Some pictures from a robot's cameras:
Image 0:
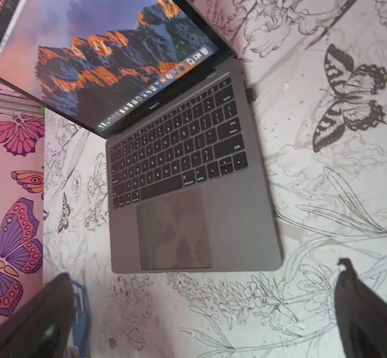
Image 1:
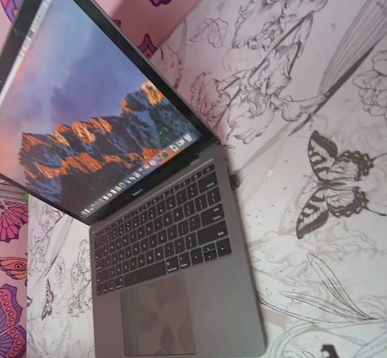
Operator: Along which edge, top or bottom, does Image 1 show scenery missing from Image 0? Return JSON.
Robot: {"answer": "top"}
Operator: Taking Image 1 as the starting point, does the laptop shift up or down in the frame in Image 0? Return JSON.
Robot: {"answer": "up"}
